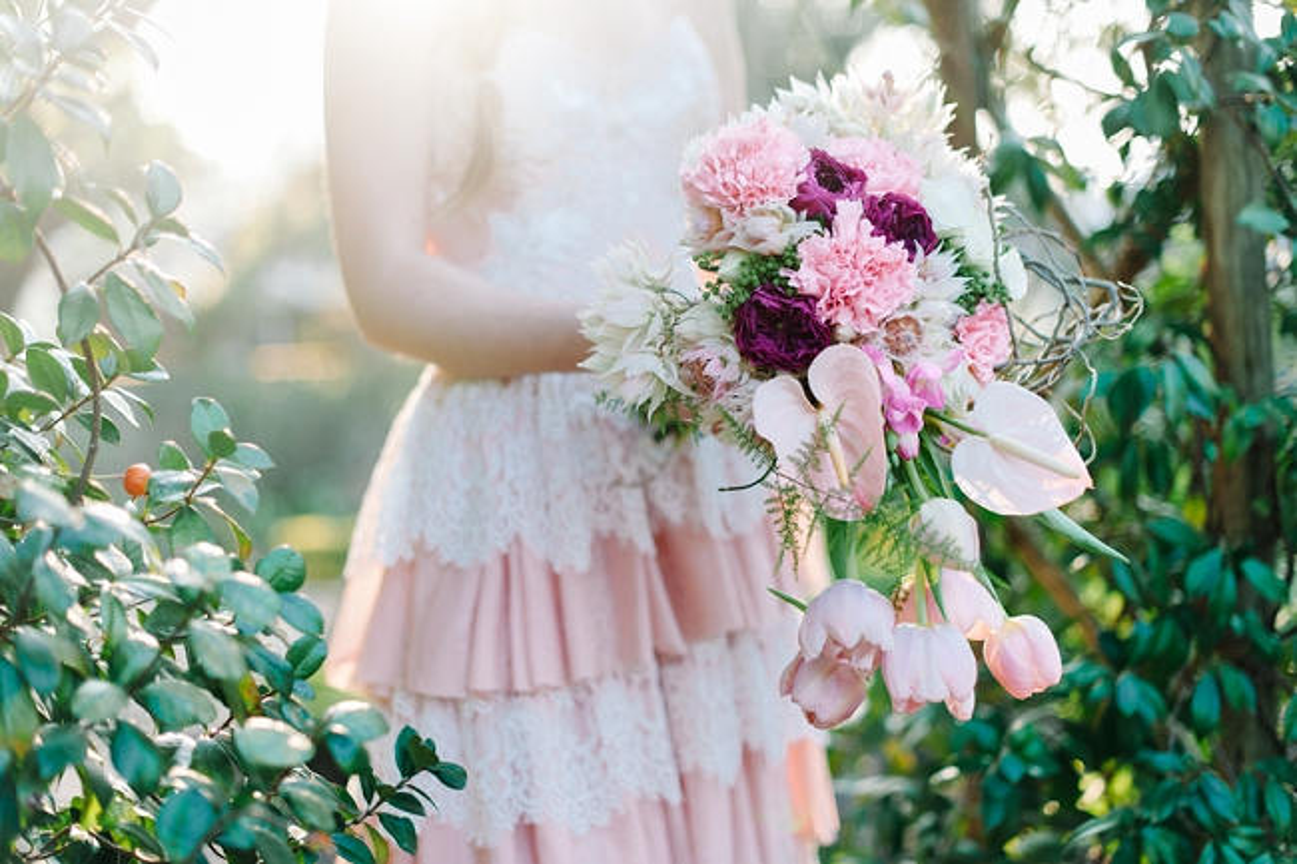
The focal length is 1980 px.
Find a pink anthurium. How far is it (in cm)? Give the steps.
Location: (837, 418)
Endpoints: (807, 372), (868, 509)
Apparent size = sqrt((868 - 807)**2 + (509 - 372)**2) = 150 px
Real size ~ 11.5 cm
Depth = focal length * real size / apparent size = 1980 * 11.5 / 150 = 151.8 cm
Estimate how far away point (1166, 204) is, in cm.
215.5
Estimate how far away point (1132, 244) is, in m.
2.231
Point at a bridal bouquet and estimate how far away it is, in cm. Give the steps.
Location: (859, 376)
Endpoints: (769, 106), (966, 717)
Apparent size = sqrt((966 - 769)**2 + (717 - 106)**2) = 642 px
Real size ~ 50.4 cm
Depth = focal length * real size / apparent size = 1980 * 50.4 / 642 = 155.4 cm
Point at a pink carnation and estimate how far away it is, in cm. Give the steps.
Location: (855, 272)
Endpoints: (823, 234), (888, 314)
Apparent size = sqrt((888 - 823)**2 + (314 - 234)**2) = 103 px
Real size ~ 8.0 cm
Depth = focal length * real size / apparent size = 1980 * 8.0 / 103 = 153.8 cm
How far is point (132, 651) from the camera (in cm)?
133.4
